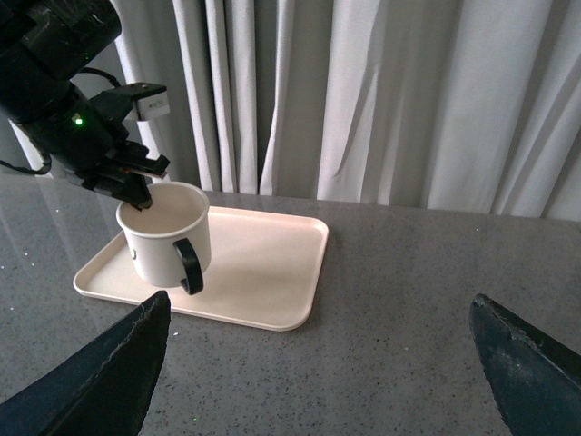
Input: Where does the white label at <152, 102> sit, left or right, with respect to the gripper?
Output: Left, I think.
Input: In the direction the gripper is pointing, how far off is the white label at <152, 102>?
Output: That'd be 0.29 m.
